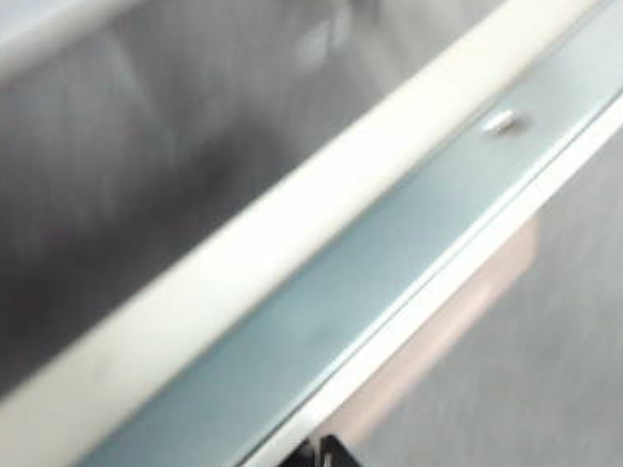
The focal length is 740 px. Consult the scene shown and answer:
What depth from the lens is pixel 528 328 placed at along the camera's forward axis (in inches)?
10.56

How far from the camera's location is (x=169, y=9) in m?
0.255

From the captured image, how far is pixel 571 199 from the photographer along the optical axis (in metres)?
0.294

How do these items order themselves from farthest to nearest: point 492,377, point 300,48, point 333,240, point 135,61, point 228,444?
point 492,377 → point 135,61 → point 300,48 → point 333,240 → point 228,444

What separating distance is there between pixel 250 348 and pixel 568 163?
0.067 metres

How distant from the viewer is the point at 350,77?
18.5 centimetres

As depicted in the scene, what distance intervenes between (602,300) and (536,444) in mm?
64

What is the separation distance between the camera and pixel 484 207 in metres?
0.129

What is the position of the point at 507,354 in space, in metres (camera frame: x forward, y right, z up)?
(0.262, 0.070, -0.043)

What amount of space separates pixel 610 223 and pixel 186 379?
0.225 meters

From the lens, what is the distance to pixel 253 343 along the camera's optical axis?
0.120m

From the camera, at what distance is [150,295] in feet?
0.442

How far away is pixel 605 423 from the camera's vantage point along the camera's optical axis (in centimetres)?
26.2

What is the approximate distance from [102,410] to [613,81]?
0.110m

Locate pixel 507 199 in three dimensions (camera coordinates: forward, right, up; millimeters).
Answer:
(129, 34, 6)

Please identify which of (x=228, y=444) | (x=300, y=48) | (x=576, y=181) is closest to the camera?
(x=228, y=444)

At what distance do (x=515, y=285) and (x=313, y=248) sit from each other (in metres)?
0.159

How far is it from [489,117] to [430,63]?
0.028 m

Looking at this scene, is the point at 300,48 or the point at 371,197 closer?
the point at 371,197

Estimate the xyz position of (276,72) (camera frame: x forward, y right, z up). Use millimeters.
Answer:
(203, -9, 43)

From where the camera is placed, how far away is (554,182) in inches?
5.33

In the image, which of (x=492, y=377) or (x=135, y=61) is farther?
(x=492, y=377)
